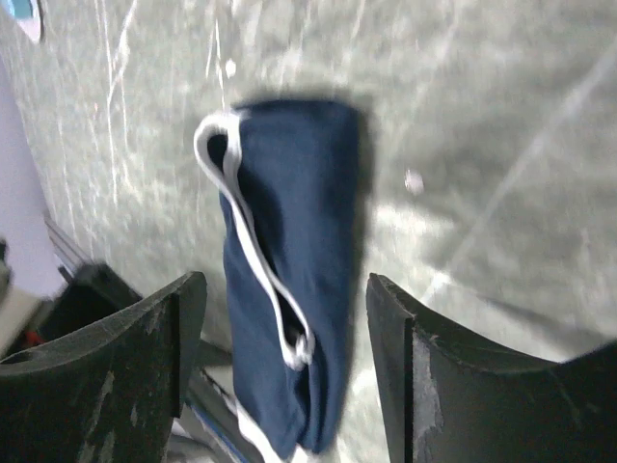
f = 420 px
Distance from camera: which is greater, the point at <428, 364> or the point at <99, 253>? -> point at <99, 253>
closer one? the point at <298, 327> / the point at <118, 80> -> point at <298, 327>
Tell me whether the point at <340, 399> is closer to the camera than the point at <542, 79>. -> no
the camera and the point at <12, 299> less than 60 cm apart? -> yes
